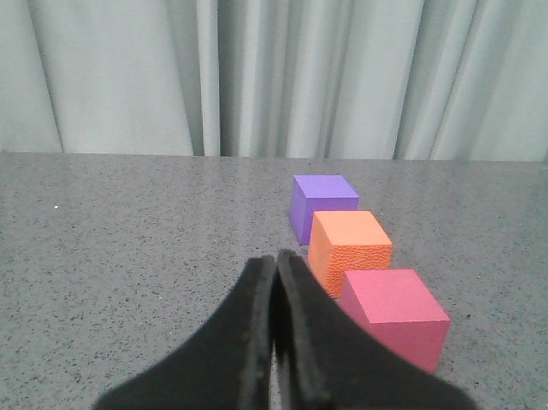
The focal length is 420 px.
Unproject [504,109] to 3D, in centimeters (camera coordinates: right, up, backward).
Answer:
(41.6, 17.2, -76.3)

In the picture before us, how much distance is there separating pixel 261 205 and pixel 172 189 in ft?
0.41

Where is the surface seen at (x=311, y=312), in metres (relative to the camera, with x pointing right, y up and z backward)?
(0.007, -0.022, -0.086)

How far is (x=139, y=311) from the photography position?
0.37 metres

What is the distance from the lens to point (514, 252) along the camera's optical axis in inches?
19.66

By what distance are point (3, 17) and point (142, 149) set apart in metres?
0.25

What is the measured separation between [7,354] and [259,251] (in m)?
0.24

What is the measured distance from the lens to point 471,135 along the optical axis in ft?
2.58

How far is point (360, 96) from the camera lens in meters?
0.70

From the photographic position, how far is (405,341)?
304mm

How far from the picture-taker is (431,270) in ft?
1.50

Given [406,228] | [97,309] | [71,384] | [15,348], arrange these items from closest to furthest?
1. [71,384]
2. [15,348]
3. [97,309]
4. [406,228]

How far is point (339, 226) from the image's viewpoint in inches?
15.80

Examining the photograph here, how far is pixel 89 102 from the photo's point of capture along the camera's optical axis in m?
0.64

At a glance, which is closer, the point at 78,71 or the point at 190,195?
the point at 190,195

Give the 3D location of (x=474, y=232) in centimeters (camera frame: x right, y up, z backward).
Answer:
(25.0, -3.5, -53.4)

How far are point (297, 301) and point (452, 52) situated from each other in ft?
2.32

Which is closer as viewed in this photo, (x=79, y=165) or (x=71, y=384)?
(x=71, y=384)

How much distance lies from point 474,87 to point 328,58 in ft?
0.86

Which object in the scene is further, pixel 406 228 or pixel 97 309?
pixel 406 228

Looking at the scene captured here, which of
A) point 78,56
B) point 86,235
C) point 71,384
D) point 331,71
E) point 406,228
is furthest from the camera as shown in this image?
point 331,71

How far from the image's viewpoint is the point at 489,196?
63.7 centimetres

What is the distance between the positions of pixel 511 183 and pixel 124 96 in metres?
0.63
